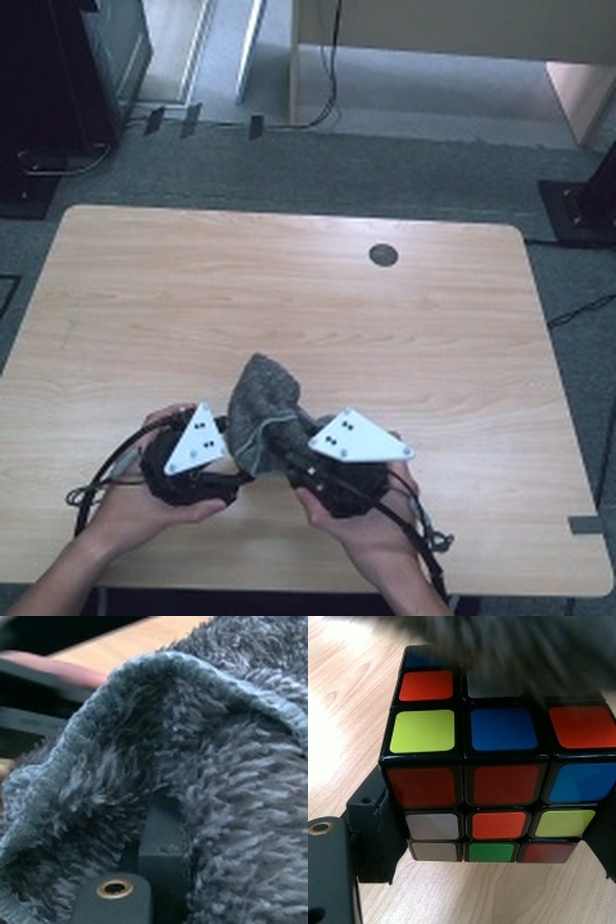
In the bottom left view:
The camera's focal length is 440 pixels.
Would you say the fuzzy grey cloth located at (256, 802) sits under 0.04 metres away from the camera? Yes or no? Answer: No.
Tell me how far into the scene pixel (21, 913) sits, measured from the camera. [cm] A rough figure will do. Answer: 10 centimetres.
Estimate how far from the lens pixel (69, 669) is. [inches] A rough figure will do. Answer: 8 inches.
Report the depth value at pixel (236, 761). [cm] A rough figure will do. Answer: 8 centimetres.
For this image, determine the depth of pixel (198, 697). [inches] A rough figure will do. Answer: 3 inches.
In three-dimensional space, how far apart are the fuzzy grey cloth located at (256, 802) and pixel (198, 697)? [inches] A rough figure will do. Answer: 1 inch.
